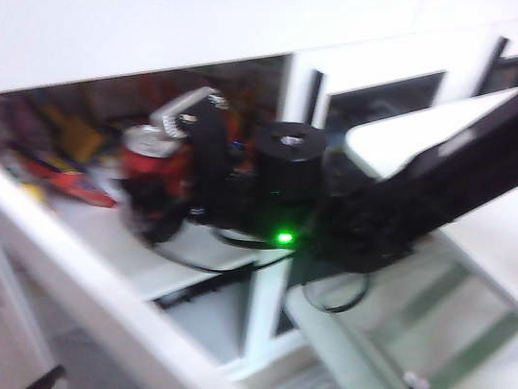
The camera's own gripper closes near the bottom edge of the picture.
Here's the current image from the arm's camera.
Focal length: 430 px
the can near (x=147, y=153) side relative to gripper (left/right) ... left
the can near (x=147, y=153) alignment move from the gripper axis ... left 12 centimeters, down 7 centimeters
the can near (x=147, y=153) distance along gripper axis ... 32 centimeters
